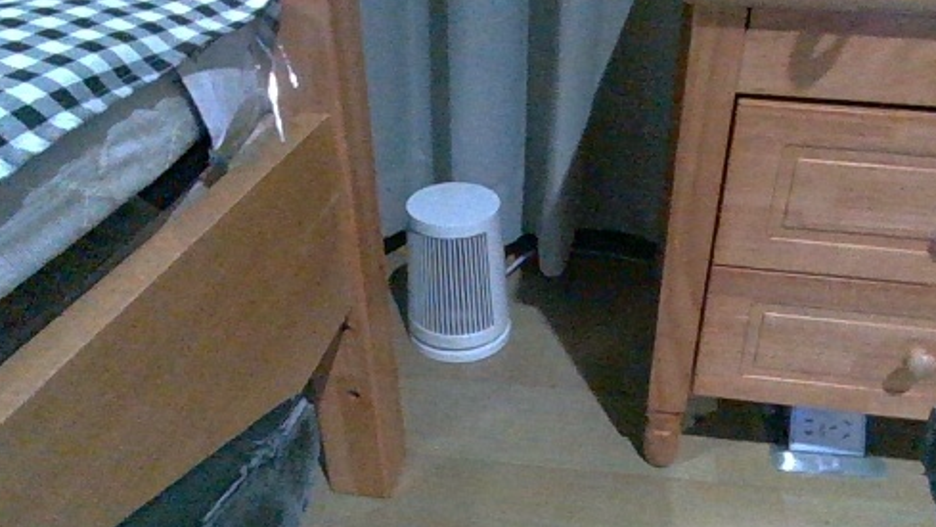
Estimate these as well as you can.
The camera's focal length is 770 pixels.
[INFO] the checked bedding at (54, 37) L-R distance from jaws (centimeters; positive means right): -22.5
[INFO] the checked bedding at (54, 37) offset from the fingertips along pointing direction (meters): 0.260
